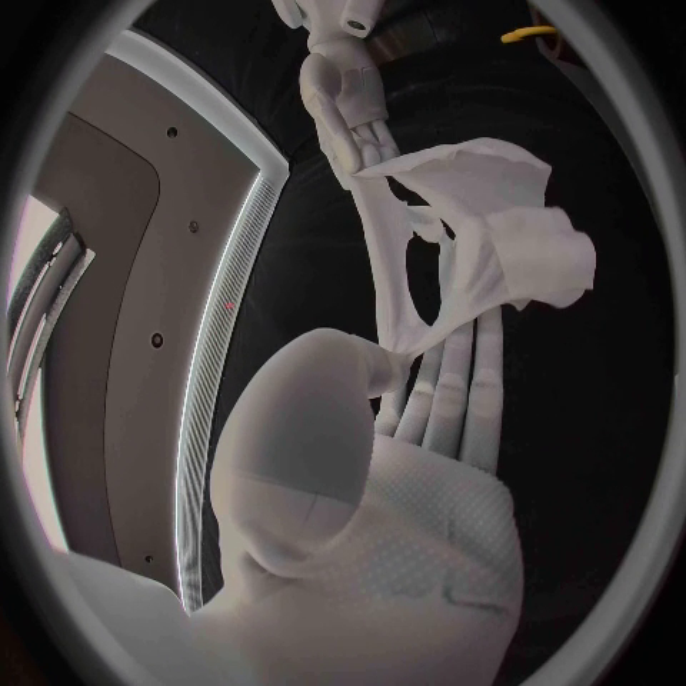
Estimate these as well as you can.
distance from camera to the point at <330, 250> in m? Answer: 0.798 m
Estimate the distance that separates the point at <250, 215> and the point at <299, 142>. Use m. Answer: 0.596 m
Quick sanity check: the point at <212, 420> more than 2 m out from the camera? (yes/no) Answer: No
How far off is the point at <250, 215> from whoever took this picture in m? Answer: 1.175 m
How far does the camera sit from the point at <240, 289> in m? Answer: 1.204 m
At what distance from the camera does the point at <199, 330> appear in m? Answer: 1.024 m
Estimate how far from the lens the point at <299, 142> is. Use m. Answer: 1.159 m
